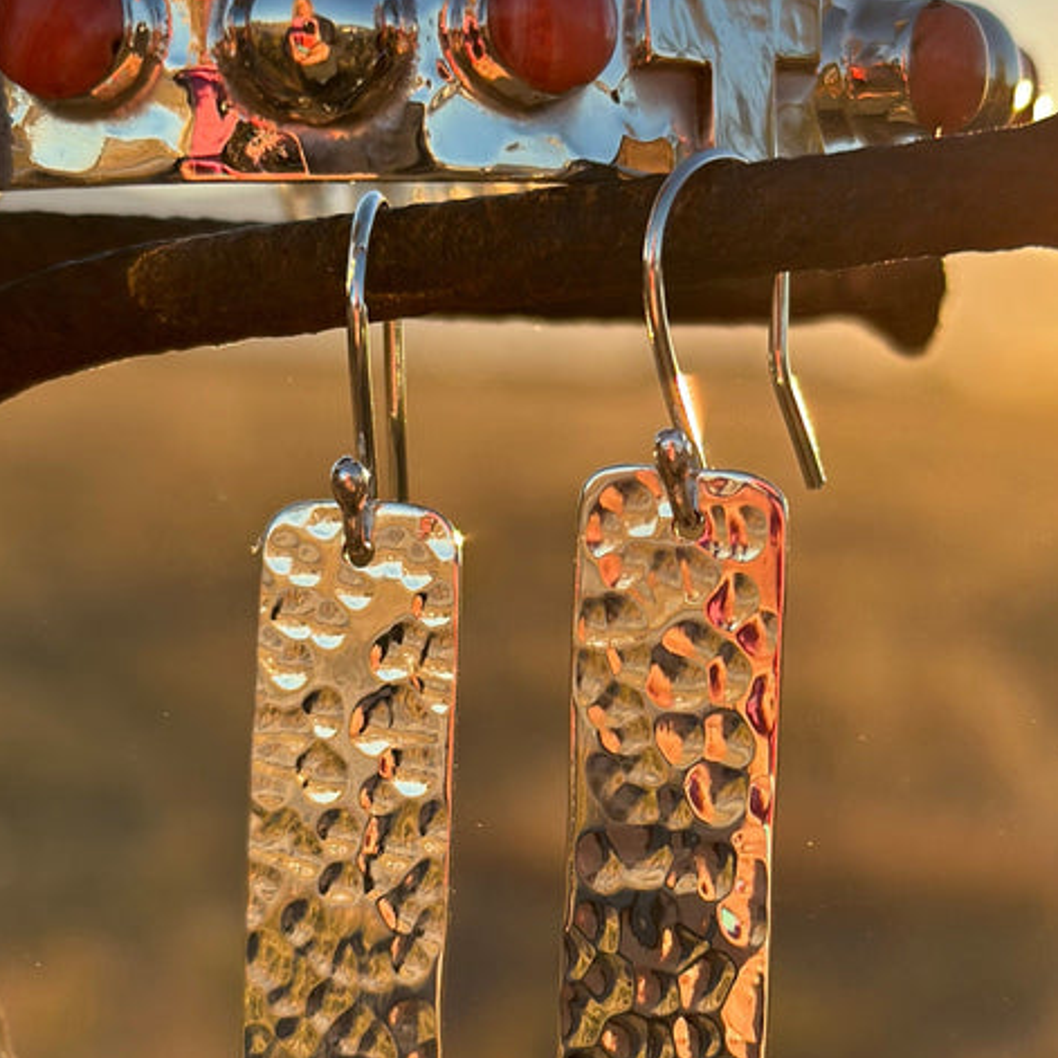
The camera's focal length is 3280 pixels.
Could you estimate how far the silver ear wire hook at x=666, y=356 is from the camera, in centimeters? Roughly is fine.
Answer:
17 cm
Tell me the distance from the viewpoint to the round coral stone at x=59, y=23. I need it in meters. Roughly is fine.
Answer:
0.18 m
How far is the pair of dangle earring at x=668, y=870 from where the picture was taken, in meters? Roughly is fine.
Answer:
0.18 m
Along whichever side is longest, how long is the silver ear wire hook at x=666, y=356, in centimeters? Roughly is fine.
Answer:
2 cm
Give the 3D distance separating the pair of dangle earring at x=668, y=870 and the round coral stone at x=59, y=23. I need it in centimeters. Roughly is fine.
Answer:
6 cm
